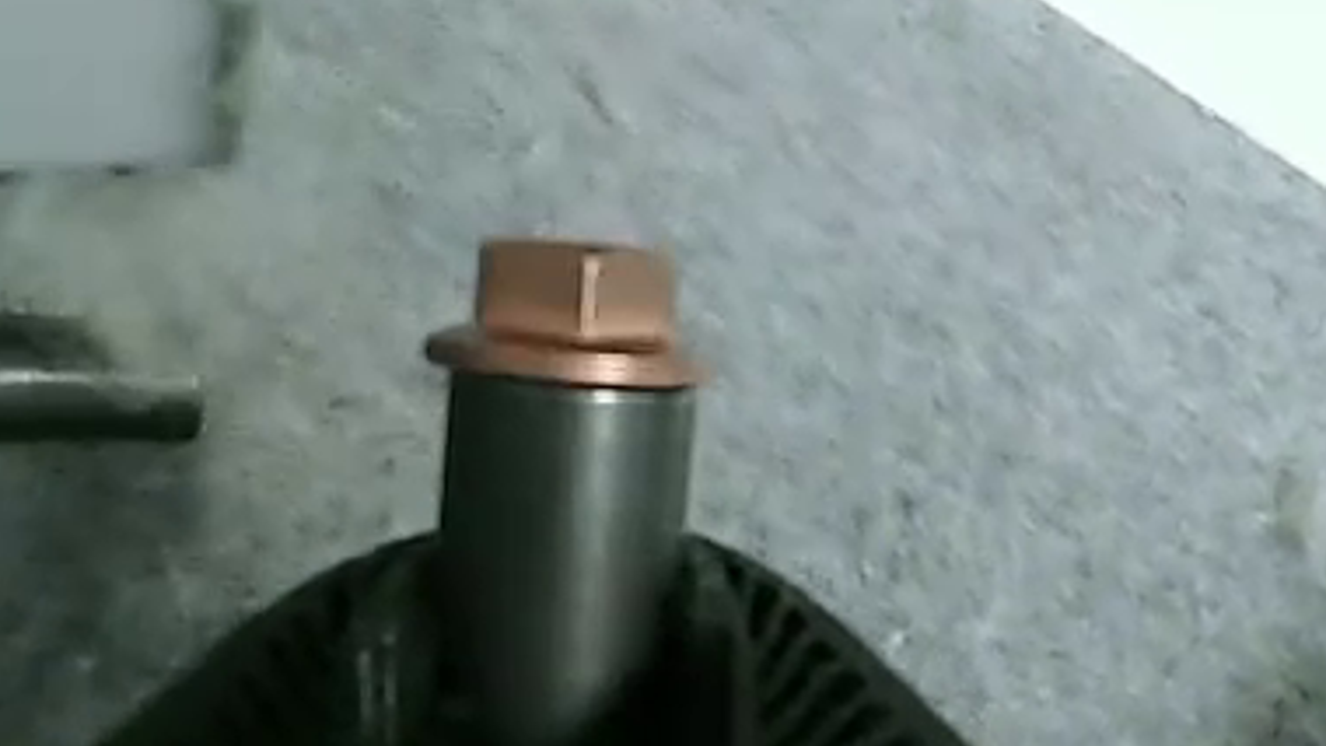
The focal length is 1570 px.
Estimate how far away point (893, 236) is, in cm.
33.3
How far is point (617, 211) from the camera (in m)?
0.300
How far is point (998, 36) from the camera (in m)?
0.412
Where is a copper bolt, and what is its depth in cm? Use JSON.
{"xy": [579, 313], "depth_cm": 11.1}
